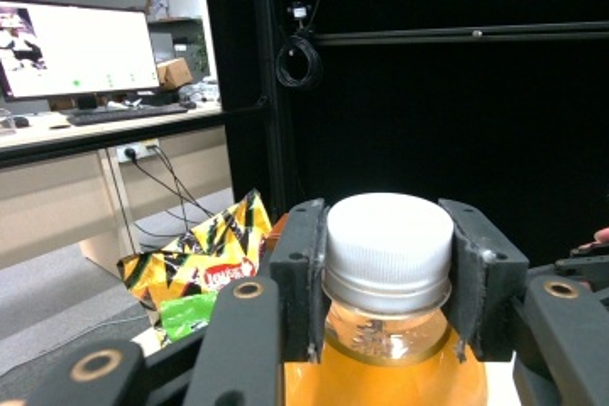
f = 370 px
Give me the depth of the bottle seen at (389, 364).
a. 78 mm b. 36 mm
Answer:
a.
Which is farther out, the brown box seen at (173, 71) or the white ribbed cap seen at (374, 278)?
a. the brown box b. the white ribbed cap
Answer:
a.
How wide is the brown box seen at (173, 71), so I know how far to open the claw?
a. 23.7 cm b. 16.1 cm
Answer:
b.
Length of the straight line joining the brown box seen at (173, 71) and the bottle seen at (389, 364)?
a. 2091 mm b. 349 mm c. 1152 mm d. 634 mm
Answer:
a.
